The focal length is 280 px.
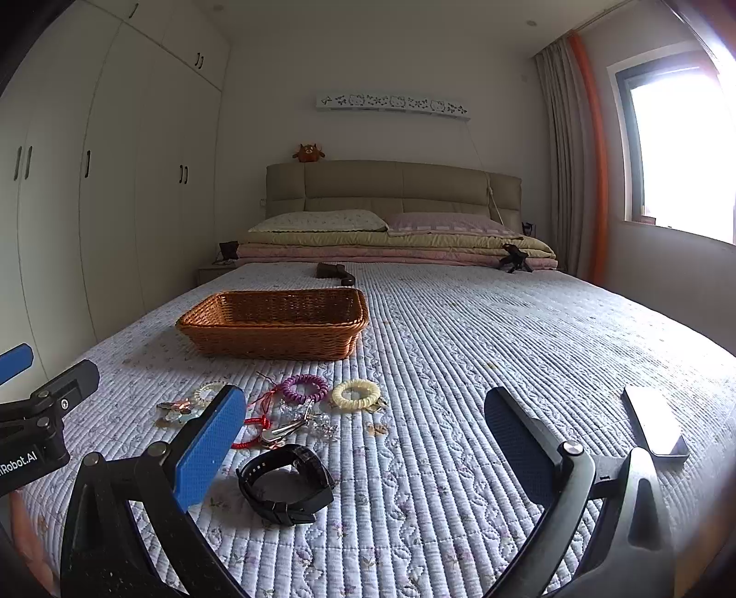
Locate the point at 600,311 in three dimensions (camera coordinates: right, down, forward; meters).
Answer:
(0.698, 0.016, 0.633)

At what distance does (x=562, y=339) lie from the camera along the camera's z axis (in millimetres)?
455

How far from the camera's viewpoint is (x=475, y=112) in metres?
1.74

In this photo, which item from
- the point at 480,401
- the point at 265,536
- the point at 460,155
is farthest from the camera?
the point at 460,155

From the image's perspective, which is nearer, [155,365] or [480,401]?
[480,401]

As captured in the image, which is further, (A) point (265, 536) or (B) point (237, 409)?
(A) point (265, 536)

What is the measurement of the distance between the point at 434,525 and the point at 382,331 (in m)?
0.37

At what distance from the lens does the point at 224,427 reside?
0.08 meters

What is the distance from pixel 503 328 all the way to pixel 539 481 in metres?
0.50

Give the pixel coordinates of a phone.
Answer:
(656, 427)

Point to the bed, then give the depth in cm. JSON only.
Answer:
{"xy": [460, 368], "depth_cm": 36.8}

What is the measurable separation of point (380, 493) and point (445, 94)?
2426 millimetres

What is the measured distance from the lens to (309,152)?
1787 millimetres

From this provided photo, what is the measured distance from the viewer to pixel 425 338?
0.47 metres

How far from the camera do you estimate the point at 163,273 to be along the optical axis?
1.38 m

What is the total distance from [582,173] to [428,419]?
225.4 centimetres

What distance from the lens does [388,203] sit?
5.885ft

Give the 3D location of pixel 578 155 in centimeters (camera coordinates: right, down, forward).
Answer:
(159.5, -113.7, 145.6)

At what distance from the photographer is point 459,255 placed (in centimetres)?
133.6
